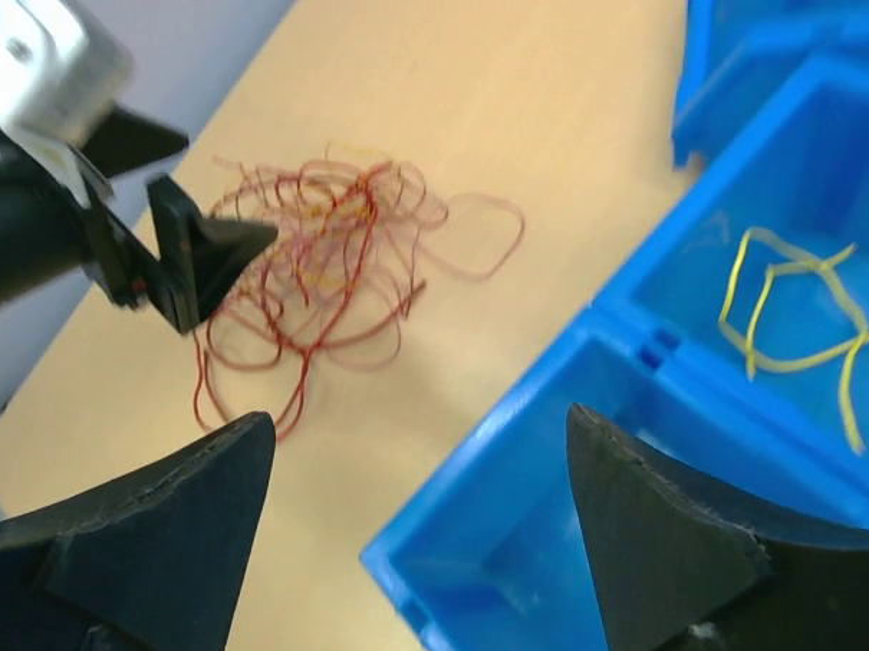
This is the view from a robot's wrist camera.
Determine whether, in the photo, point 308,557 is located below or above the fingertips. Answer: Below
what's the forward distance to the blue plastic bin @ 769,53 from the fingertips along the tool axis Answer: 19.3 cm
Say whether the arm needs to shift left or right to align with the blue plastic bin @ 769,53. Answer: Right
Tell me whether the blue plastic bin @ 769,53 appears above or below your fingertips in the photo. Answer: Above
